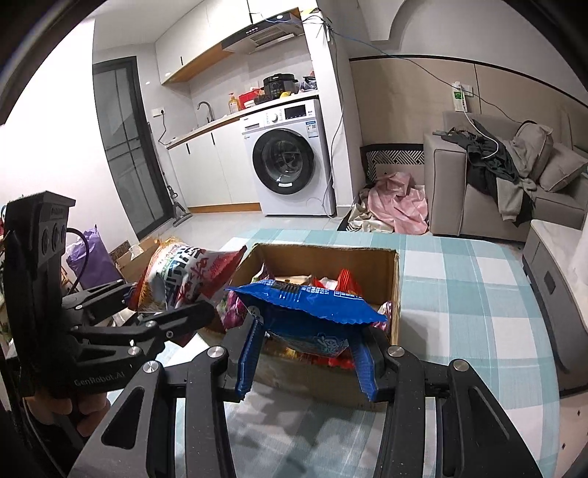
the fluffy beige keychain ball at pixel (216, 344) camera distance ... Not visible
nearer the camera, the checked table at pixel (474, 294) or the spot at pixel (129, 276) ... The checked table at pixel (474, 294)
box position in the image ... (395, 291)
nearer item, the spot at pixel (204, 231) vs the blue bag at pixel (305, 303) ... The blue bag at pixel (305, 303)
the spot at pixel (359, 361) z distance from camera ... 8 centimetres
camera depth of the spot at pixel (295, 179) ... 184 centimetres
